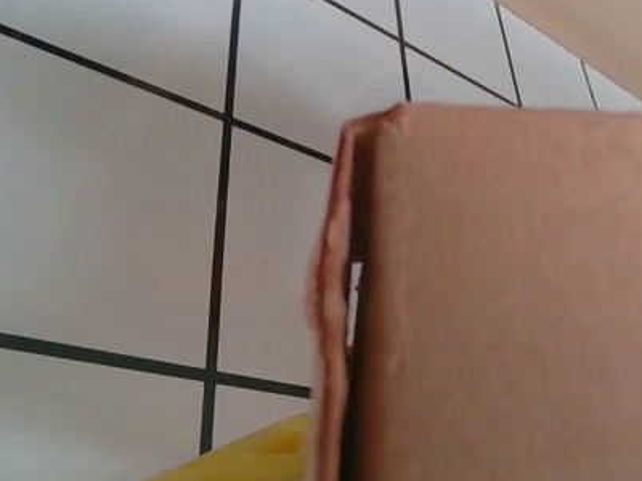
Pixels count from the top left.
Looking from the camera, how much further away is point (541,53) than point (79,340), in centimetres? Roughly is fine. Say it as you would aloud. Twenty-seven centimetres.
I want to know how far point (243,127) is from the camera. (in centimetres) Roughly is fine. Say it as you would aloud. Twenty-five centimetres.
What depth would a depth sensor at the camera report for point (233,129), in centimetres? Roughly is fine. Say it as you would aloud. Twenty-four centimetres.
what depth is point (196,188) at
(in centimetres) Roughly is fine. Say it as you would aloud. Twenty-two centimetres.
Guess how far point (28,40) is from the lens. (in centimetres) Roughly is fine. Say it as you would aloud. Twenty-one centimetres.
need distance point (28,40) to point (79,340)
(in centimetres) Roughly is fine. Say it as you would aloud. Ten centimetres.
